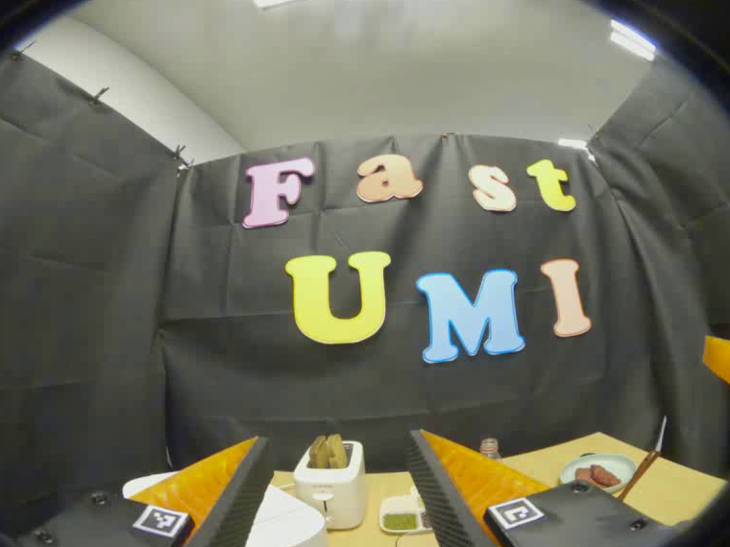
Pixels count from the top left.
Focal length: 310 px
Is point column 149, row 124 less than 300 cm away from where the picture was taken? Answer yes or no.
yes
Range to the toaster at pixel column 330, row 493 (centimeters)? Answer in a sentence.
The distance from the camera to the toaster at pixel column 330, row 493 is 44.7 cm.
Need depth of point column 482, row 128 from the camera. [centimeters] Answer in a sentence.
Along the camera's viewing axis, point column 482, row 128 is 251.1 cm out.
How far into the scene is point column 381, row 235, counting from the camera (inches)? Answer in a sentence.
Point column 381, row 235 appears at a camera distance of 41.7 in.
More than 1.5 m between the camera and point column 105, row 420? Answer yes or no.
no
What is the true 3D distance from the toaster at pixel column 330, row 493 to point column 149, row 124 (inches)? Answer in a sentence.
Taking depth into account, the toaster at pixel column 330, row 493 and point column 149, row 124 are 106.3 in apart.
